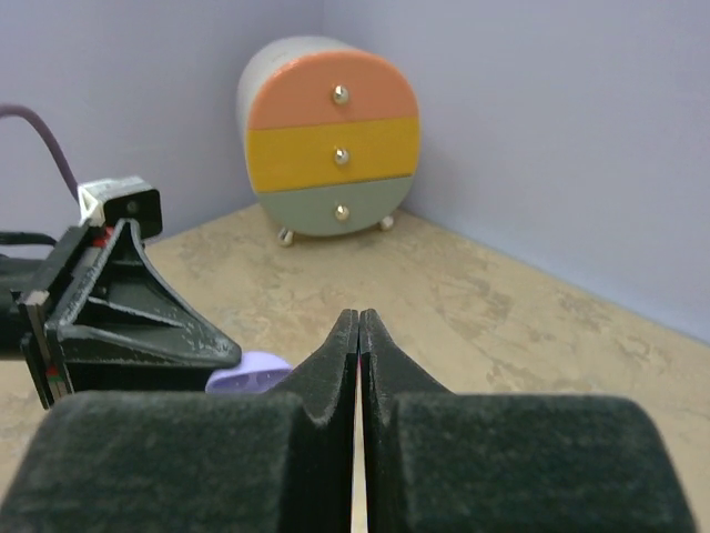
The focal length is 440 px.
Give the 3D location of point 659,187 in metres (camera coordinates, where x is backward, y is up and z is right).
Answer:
(-0.474, 0.094, 0.327)

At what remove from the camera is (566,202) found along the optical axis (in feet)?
1.823

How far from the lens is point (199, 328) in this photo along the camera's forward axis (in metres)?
0.232

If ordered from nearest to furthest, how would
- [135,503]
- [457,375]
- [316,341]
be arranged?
[135,503] → [457,375] → [316,341]

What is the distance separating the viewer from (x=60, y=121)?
1.720 feet

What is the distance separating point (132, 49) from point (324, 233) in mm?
337

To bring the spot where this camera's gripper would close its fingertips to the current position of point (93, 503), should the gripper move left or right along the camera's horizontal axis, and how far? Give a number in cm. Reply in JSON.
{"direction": "left", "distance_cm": 1.8}

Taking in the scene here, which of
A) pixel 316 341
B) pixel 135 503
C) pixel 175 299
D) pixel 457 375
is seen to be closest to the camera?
pixel 135 503

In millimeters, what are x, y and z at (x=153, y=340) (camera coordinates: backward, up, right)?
(-217, -34, -105)

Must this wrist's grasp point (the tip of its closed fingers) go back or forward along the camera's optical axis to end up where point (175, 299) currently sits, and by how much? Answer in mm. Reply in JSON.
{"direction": "forward", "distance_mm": 91}

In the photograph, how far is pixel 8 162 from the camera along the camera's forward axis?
505 millimetres

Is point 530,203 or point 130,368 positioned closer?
point 130,368

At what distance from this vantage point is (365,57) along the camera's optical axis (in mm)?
503

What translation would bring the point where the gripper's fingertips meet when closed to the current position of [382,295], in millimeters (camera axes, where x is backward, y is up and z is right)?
(-393, -13, 26)

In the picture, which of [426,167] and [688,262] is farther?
[426,167]

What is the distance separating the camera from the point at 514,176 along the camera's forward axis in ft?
1.944

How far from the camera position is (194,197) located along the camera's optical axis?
68.9cm

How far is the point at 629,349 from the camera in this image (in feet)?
1.546

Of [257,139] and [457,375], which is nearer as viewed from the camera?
[457,375]

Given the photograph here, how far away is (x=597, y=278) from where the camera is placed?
0.563m

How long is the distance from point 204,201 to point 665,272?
25.69 inches

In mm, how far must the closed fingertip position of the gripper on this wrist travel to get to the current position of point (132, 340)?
123

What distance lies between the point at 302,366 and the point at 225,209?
690 millimetres

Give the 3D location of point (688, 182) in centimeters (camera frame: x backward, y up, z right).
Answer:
(-45.3, 9.4, 34.4)

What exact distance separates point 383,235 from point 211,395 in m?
0.626

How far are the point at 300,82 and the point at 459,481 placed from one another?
0.527m

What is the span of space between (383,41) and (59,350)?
0.622 metres
